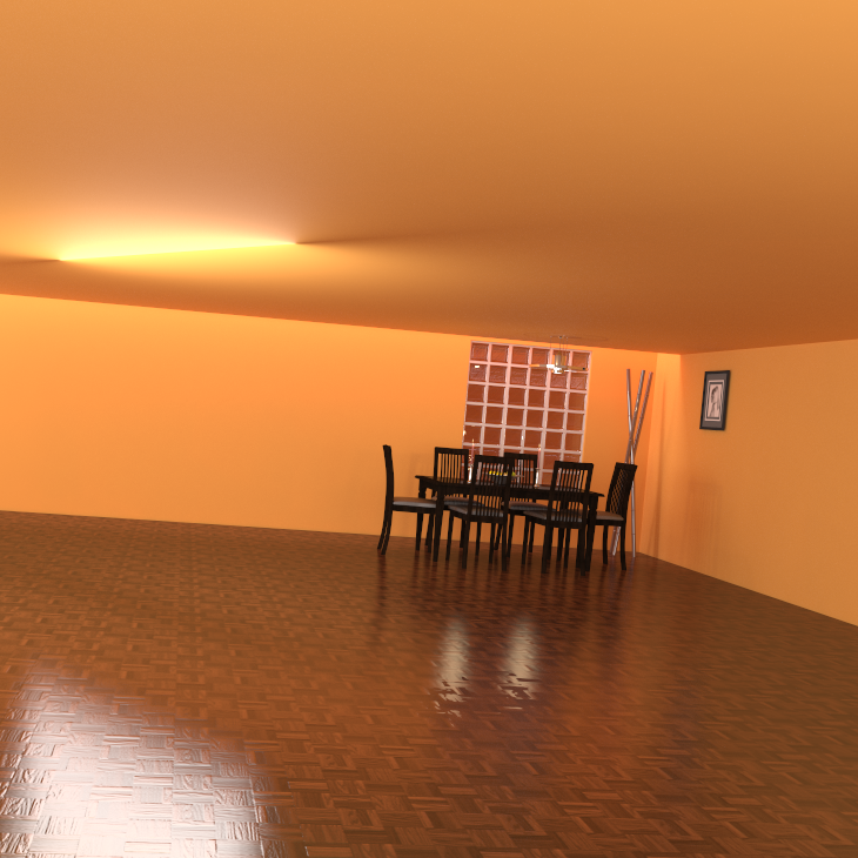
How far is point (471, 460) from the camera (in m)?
7.712
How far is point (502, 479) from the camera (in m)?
7.816
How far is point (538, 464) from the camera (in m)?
7.860
